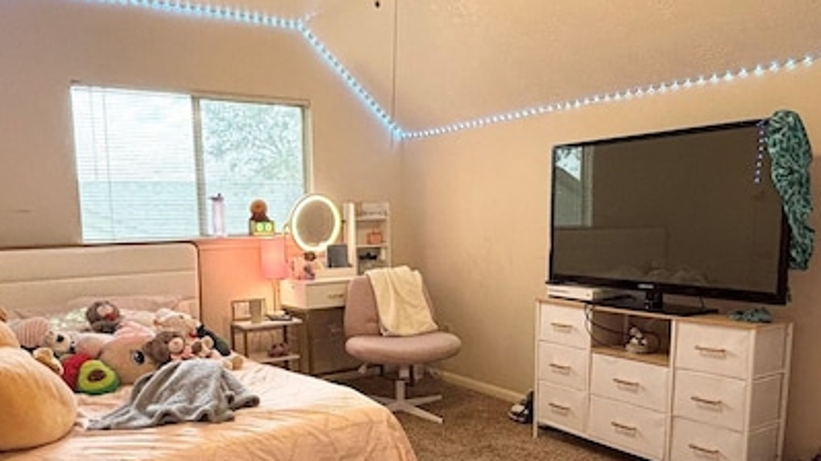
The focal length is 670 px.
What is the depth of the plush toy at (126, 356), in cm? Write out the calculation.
Opposite edges: (126, 327), (126, 385)
True size ≈ 28.0 cm
Apparent size = 385 - 327 = 58 px
Depth = focal length × true size / apparent size = 670 × 28.0 / 58 = 323.4 cm
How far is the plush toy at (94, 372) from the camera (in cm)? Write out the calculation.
Opposite edges: (61, 371), (120, 381)
True size ≈ 27.8 cm
Apparent size = √((120 - 61)² + (381 - 371)²) = 60 px
Depth = focal length × true size / apparent size = 670 × 27.8 / 60 = 310.4 cm
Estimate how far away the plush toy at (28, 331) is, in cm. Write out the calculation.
Opposite edges: (10, 328), (52, 328)
True size ≈ 20.5 cm
Apparent size = 52 - 10 = 42 px
Depth = focal length × true size / apparent size = 670 × 20.5 / 42 = 327.0 cm
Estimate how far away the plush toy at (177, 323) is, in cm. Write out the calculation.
Opposite edges: (154, 318), (201, 325)
True size ≈ 24.5 cm
Apparent size = √((201 - 154)² + (325 - 318)²) = 48 px
Depth = focal length × true size / apparent size = 670 × 24.5 / 48 = 342.0 cm
